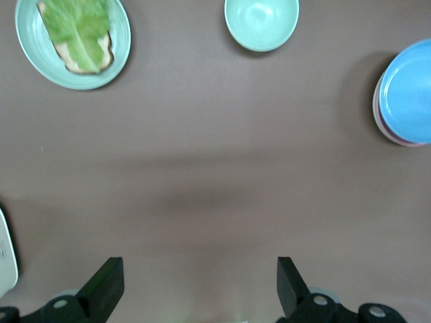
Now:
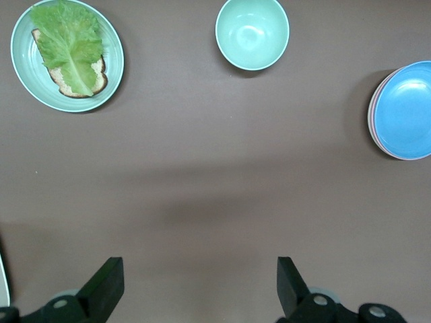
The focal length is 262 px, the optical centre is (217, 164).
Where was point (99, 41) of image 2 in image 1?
[106, 16]
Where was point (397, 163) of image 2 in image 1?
[398, 150]
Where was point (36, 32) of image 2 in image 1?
[41, 5]
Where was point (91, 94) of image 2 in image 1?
[97, 71]
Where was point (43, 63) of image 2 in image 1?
[48, 38]
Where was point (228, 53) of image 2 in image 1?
[236, 33]
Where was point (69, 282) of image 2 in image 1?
[74, 260]
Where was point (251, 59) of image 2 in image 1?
[259, 40]
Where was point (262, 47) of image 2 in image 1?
[271, 27]
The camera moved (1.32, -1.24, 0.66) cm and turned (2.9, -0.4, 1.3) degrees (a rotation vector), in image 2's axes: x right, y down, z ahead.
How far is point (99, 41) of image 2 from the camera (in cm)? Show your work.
In image 1: (106, 16)
Lens distortion: small
With the camera's turn undone = (106, 16) rotated by (-2.9, 0.4, -1.3) degrees = (108, 36)
Disparity in x = 108 − 99 = 9 px, too small to triangulate
Estimated depth ≈ 47.3 cm
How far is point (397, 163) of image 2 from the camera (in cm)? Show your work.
In image 1: (398, 150)
Lens distortion: small
With the camera's turn undone = (398, 150) rotated by (-2.9, 0.4, -1.3) degrees = (400, 159)
Disparity in y = 159 − 163 = -4 px, too small to triangulate
Estimated depth ≈ 59.0 cm
